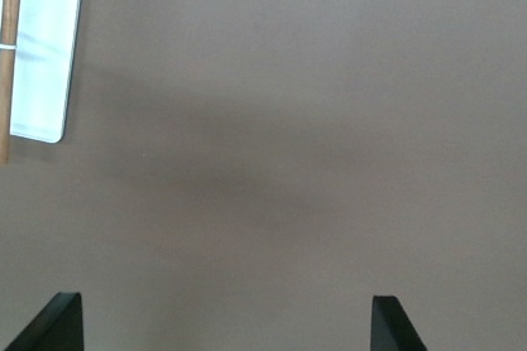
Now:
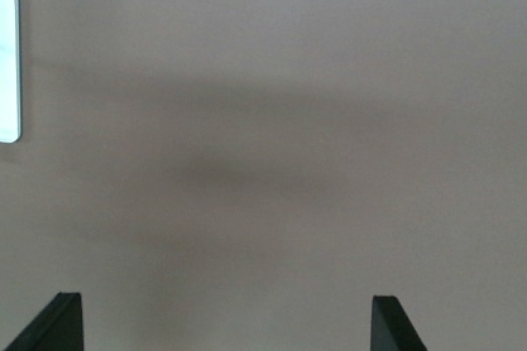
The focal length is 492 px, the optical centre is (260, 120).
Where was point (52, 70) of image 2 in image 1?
[102, 77]
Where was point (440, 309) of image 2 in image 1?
[447, 344]
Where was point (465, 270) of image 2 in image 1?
[475, 308]
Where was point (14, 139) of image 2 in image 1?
[56, 140]
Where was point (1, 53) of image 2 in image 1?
[56, 56]
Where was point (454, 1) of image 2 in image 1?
[492, 52]
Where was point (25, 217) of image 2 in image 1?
[55, 217]
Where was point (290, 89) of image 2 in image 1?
[328, 118]
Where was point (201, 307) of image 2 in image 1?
[216, 321]
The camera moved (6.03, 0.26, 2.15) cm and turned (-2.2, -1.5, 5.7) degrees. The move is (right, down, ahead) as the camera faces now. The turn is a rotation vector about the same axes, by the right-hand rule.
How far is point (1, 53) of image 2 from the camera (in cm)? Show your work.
In image 1: (56, 56)
Lens distortion: small
With the camera's turn undone = (56, 56) rotated by (2.2, 1.5, -5.7) degrees = (64, 57)
Shift in x = 64 − 1 = 63 px
Pixels from centre = 64 − 260 = -196 px
Depth = (focal length × move right − pixels from centre × move ahead) ÷ shift = (492 × 6.03 − (-196) × 2.15) ÷ 63 = (2966.76 − (-421.4)) ÷ 63 = 3388.16 ÷ 63 = 53.8 cm
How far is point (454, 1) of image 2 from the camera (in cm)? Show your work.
In image 1: (492, 52)
Lens distortion: small
With the camera's turn undone = (492, 52) rotated by (2.2, 1.5, -5.7) degrees = (501, 8)
Shift in x = 501 − 454 = 47 px
Pixels from centre = 501 − 260 = 241 px
Depth = (focal length × move right − pixels from centre × move ahead) ÷ shift = (492 × 6.03 − 241 × 2.15) ÷ 47 = (2966.76 − 518.15) ÷ 47 = 2448.61 ÷ 47 = 52.1 cm
